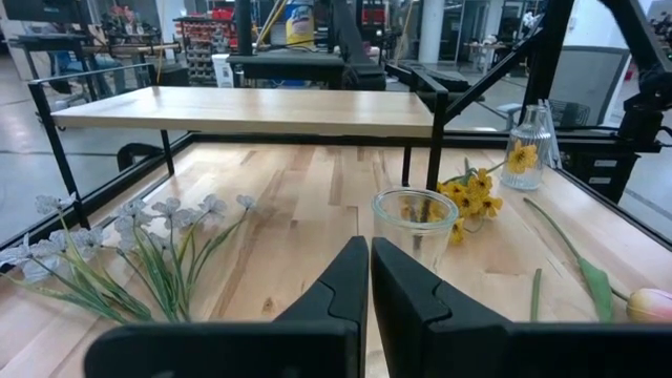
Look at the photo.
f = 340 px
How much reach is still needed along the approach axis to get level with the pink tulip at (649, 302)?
Roughly 6.0 inches.

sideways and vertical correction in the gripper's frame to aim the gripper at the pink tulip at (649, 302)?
10.5 inches right and 5.5 inches down.

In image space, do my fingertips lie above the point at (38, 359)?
Yes.

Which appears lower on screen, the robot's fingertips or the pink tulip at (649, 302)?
The pink tulip at (649, 302).

